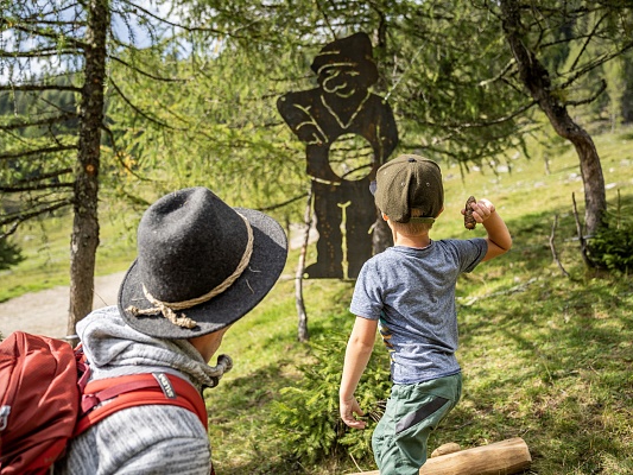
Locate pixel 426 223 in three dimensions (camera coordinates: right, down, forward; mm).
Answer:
(522, -65, 2388)

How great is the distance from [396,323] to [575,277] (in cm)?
475

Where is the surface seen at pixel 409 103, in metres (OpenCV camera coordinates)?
(1.24, -1.78, 6.74)

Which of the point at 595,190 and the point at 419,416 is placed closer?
the point at 419,416

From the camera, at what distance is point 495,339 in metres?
5.28

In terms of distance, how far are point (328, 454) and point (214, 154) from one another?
399cm

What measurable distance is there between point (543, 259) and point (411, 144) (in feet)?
8.64

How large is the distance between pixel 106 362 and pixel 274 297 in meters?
9.31

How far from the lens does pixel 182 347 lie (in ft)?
4.96

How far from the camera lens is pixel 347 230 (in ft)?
16.4

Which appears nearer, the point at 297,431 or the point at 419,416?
the point at 419,416

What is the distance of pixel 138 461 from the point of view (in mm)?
1202

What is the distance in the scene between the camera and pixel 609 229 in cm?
603

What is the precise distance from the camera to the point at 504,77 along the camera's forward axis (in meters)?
6.97

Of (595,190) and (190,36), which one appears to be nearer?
(190,36)

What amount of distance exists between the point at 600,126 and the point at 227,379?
203ft

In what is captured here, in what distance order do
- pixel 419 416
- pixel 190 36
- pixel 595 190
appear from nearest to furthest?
pixel 419 416
pixel 190 36
pixel 595 190

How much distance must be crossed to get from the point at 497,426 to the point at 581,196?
11733mm

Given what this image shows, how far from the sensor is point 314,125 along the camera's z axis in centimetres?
498

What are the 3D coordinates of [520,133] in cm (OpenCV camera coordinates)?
(274, -139, 677)

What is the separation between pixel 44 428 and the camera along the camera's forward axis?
124cm

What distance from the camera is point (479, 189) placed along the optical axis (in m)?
24.0

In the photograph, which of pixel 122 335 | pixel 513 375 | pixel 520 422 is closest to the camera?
pixel 122 335
